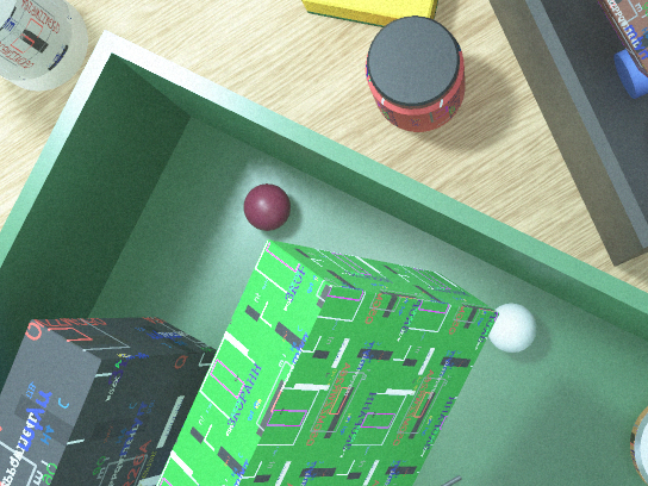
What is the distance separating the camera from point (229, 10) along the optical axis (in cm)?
100.0

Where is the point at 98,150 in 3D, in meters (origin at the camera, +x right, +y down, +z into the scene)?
(-0.167, -0.068, 0.837)

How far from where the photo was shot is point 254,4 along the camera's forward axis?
3.274 ft

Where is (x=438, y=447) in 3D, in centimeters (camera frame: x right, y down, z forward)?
(9.5, 16.9, 93.7)

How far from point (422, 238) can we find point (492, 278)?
2.64 inches

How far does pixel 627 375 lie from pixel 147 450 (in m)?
0.39

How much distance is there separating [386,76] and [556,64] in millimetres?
145

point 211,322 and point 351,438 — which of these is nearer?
point 351,438

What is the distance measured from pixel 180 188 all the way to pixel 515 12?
32.5 cm

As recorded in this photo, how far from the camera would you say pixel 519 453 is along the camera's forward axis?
0.93 meters

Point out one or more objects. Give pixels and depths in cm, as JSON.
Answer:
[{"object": "jar", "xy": [416, 73], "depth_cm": 87.4}]

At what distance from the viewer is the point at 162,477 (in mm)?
683

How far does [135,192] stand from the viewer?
3.121 feet

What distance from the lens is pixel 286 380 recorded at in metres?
0.63

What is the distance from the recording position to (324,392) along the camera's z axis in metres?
0.65

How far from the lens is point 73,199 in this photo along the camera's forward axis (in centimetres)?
83.7
